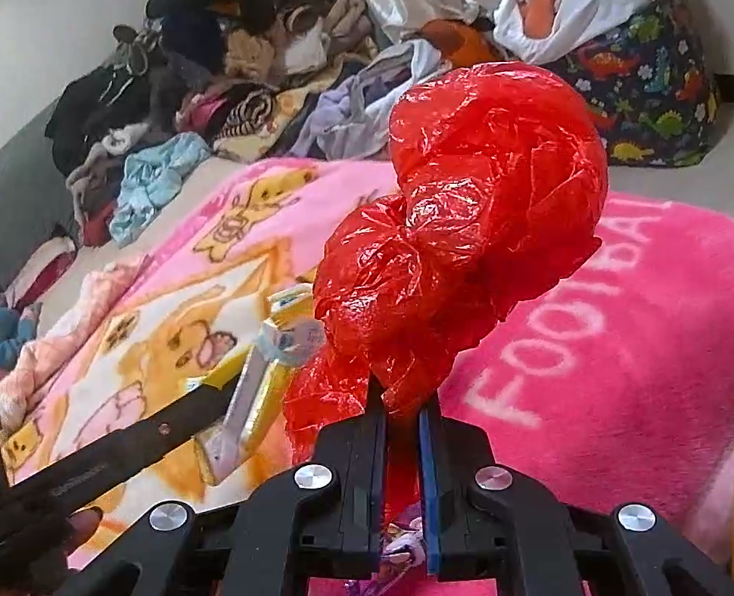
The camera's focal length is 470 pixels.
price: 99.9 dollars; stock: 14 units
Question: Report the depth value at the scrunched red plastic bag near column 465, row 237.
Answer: 0.094 metres

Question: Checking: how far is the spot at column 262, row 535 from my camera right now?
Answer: 0.065 metres

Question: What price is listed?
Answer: The listed price is 99.9 dollars.

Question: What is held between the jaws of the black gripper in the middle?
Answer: A crumpled red plastic bag

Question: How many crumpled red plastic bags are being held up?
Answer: One

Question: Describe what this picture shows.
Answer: A black gripper holds up a crumpled red plastic bag over pink blankets, one with cartoon animals and one with lettering, with piles of clothes behind and a second black tool holding a yellow and white wrapper-like item at the left.

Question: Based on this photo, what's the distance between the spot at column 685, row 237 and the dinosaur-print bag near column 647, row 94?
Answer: 0.849 metres

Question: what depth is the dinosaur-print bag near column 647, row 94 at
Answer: 0.846 metres

